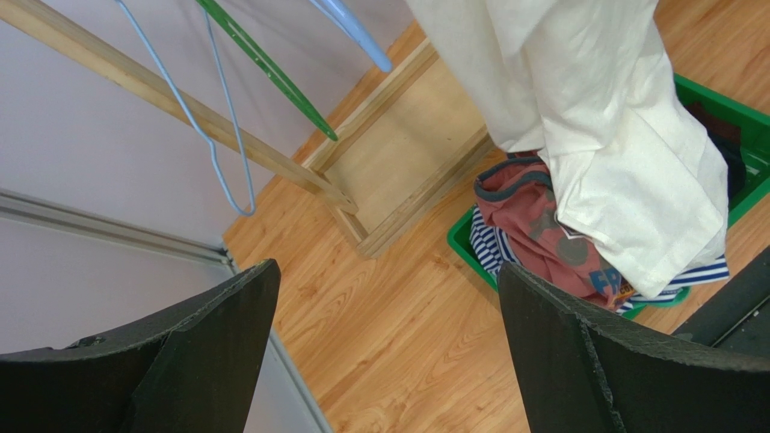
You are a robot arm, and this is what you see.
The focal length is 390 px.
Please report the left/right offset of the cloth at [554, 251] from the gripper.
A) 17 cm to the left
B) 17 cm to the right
B) 17 cm to the right
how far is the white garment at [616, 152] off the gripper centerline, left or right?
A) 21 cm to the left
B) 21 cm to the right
B) 21 cm to the right
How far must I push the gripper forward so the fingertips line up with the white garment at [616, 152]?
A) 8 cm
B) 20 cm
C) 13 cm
B) 20 cm
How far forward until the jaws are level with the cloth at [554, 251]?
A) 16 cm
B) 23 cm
A) 16 cm
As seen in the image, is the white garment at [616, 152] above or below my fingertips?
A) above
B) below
A) above
